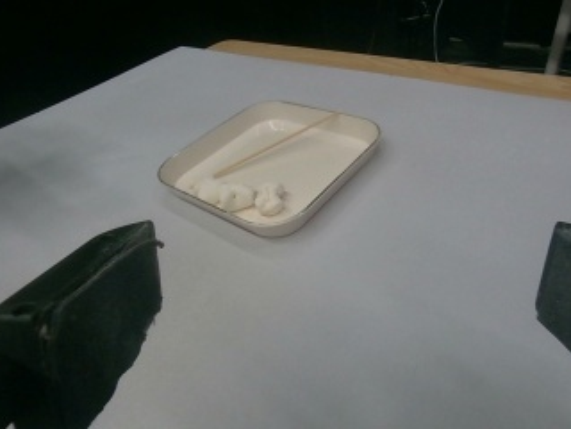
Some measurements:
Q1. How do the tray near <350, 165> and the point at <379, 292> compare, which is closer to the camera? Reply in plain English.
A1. Depth-wise, of the tray near <350, 165> and the point at <379, 292>, the nearer is the point at <379, 292>.

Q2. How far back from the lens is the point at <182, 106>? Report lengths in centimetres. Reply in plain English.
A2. Measured from the camera, the point at <182, 106> is 47.2cm away.

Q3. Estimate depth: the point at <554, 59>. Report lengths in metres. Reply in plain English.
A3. The camera is separated from the point at <554, 59> by 1.402m.

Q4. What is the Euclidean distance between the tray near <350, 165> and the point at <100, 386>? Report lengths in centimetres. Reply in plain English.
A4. The tray near <350, 165> and the point at <100, 386> sit about 24.0cm from each other.

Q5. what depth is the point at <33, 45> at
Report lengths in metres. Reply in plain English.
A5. The point at <33, 45> is at a depth of 0.836m.

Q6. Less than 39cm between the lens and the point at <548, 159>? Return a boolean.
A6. true

